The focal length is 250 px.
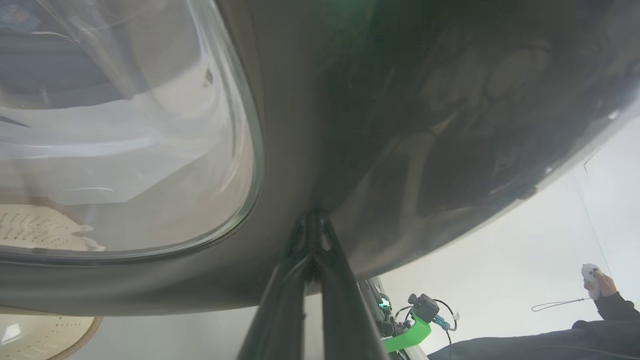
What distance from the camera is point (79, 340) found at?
1.137 feet

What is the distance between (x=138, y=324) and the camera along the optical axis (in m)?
0.460
